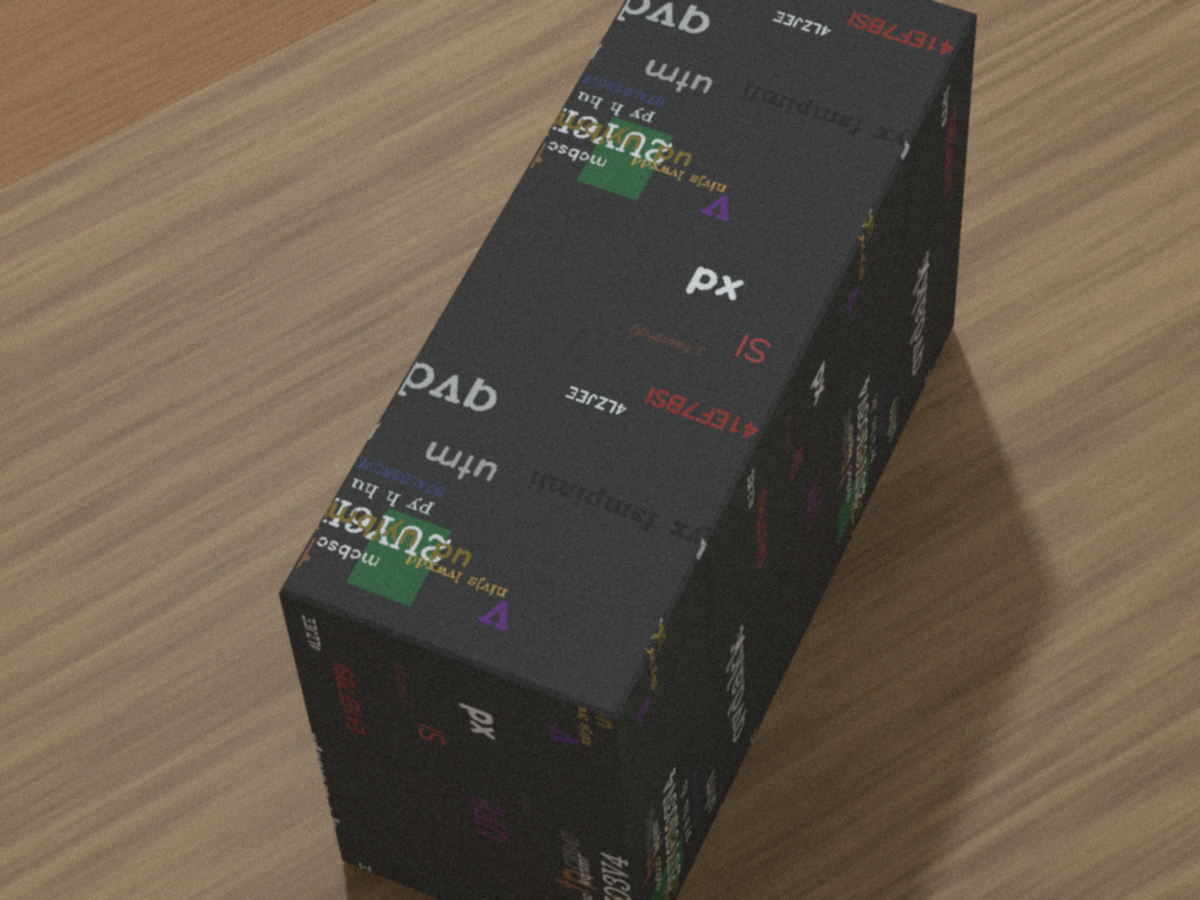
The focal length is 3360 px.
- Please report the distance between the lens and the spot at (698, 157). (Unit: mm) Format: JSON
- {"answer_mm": 592}
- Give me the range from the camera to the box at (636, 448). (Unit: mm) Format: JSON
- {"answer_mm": 558}
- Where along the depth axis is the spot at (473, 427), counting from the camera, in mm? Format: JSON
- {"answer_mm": 562}
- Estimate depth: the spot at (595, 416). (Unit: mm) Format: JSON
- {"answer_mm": 562}
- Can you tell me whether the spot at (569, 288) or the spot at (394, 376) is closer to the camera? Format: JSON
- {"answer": "spot at (569, 288)"}
